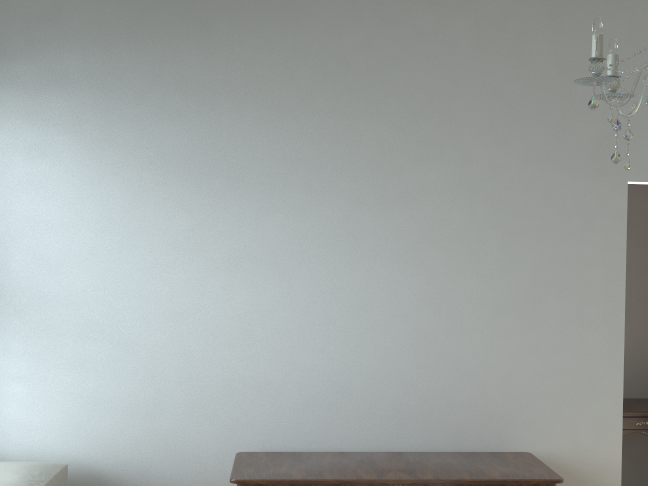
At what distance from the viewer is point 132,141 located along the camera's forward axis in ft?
14.2

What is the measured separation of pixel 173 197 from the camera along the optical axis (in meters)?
4.34

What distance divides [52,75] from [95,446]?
181 centimetres

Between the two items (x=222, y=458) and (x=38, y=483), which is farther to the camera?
(x=222, y=458)

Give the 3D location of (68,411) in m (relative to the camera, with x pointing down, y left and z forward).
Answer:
(0.82, 1.25, 4.30)

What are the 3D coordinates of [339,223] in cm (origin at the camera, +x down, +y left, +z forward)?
(-9, -8, 438)

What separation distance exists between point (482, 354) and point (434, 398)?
32 cm

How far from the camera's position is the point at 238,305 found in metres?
4.35

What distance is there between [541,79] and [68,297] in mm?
2560

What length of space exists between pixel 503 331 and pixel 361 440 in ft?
2.93

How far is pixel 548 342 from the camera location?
441 centimetres

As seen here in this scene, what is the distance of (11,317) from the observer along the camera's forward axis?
4296mm

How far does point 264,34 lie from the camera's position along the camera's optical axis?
437 cm

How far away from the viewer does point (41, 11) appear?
433 centimetres

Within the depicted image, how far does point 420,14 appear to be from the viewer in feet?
14.5

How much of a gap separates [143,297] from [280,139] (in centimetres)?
102

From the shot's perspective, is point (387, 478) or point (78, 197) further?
point (78, 197)

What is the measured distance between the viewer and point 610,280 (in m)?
4.43

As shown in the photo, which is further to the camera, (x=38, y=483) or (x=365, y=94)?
(x=365, y=94)

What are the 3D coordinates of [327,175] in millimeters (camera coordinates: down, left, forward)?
(-330, -17, 4379)

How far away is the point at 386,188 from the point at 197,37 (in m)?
1.18
